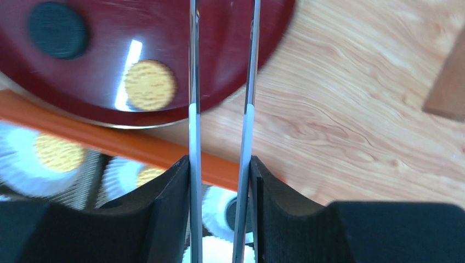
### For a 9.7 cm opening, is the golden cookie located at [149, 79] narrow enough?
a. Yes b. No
a. Yes

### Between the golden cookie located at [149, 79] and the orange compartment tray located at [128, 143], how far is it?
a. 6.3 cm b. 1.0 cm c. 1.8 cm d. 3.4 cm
a. 6.3 cm

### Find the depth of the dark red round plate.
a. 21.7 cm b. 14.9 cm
a. 21.7 cm

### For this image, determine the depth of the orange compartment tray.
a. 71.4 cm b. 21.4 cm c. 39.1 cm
b. 21.4 cm

